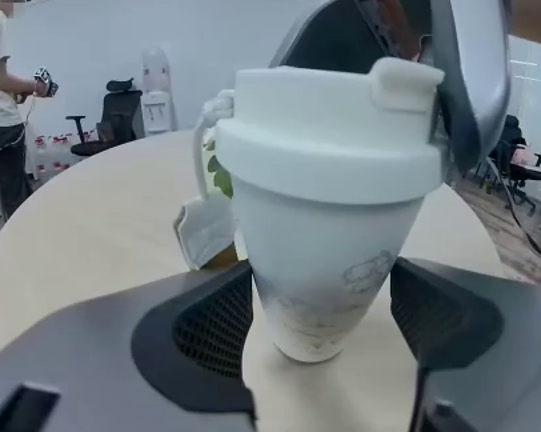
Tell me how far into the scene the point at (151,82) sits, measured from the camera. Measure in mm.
1795
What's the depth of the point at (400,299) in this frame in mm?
77
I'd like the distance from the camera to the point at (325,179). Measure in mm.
39
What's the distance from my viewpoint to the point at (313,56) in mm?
98
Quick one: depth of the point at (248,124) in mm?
47
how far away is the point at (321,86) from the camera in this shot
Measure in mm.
32
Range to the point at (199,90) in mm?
2053
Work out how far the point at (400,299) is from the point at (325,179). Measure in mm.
74
